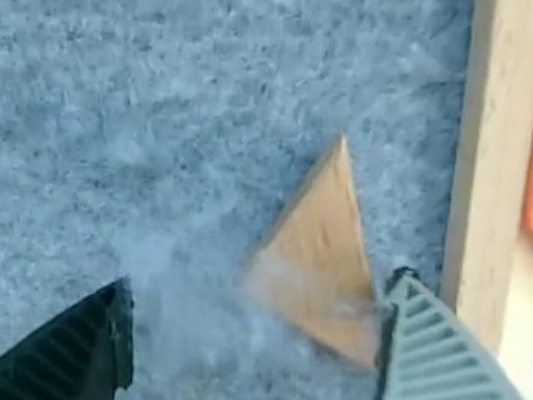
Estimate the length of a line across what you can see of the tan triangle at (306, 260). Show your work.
Real span ~ 2.2 cm
Edges: (245, 271), (365, 250)
Span in the image = sqrt((365 - 245)**2 + (271 - 250)**2) = 122 px
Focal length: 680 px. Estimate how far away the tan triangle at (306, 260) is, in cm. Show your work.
Depth = focal length * real span / span in the image = 680 * 2.2 / 122 = 12.3 cm
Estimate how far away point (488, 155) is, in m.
0.115
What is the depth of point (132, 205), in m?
0.128
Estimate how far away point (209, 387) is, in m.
0.138
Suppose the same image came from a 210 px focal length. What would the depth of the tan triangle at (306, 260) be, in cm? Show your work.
Depth = focal length * real span / span in the image = 210 * 2.2 / 122 = 3.8 cm
